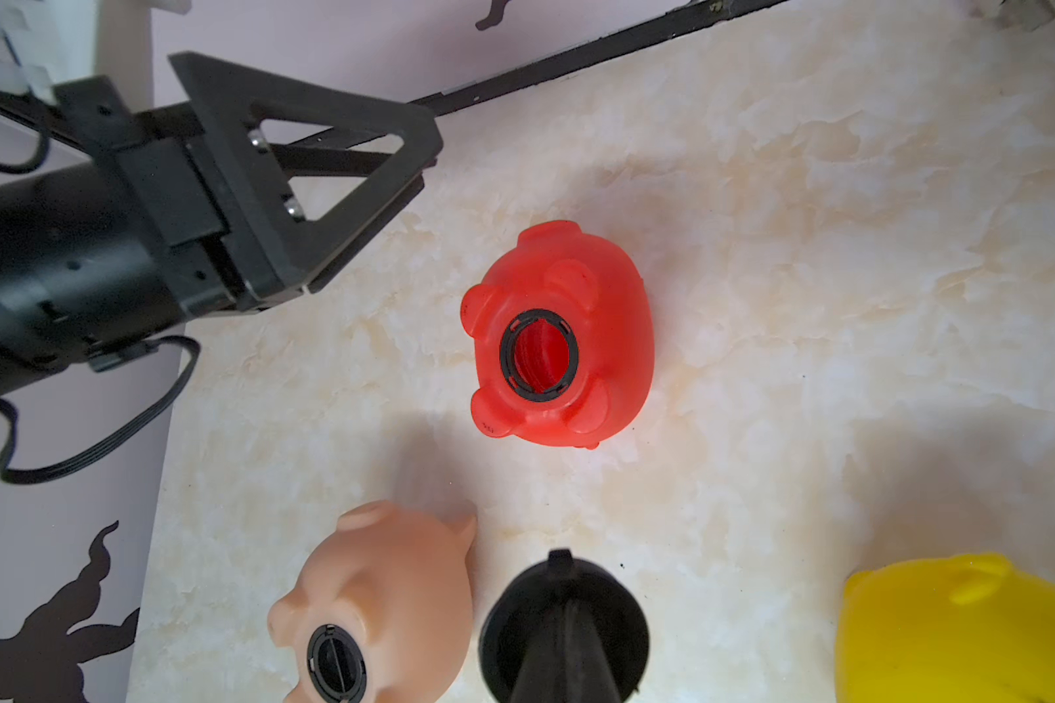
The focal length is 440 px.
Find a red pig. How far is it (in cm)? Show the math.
Pixel: (564, 340)
Opposite edges: (546, 223), (570, 446)
Size in the image = sqrt((570 - 546)^2 + (446 - 223)^2) = 224 px
True size: about 11.5 cm
Distance = focal length * true size / size in the image = 440 * 11.5 / 224 = 22.6 cm
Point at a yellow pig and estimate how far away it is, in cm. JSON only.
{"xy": [1008, 682], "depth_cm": 13.7}
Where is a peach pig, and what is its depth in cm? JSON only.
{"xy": [387, 613], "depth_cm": 23.8}
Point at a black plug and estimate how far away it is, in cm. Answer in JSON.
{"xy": [517, 633], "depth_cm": 9.0}
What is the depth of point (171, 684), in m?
0.442
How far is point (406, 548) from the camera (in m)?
0.261
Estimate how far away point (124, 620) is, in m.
0.513
